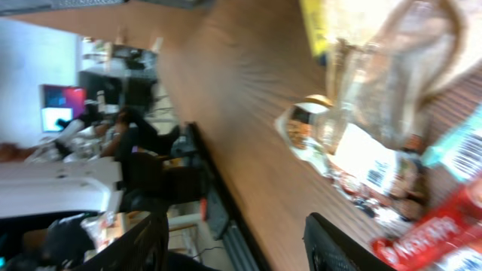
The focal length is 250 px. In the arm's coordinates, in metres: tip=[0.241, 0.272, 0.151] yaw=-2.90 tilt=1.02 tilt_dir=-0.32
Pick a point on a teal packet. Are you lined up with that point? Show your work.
Teal packet: pixel (456, 151)
Going straight down, the gripper lands at: (393, 188)
Error right in the image ≈ 0.034 m
Error up in the image ≈ 0.028 m
Image right, in the arm's axes = (cos(yaw), sin(yaw)) = (cos(-2.90), sin(-2.90)) = (-0.971, -0.239)
Image up, in the arm's axes = (-sin(yaw), cos(yaw)) = (0.239, -0.971)
Move = error right × image right + error up × image up = 0.034 × (-0.971, -0.239) + 0.028 × (0.239, -0.971) = (-0.026, -0.035) m
Goal = tip + move = (0.241, 0.272) + (-0.026, -0.035) = (0.215, 0.237) m
Length of the move = √((-0.026)² + (-0.035)²) = 0.044 m
Lined up (within 0.02 m)? 0.044 ≥ 0.02, so no
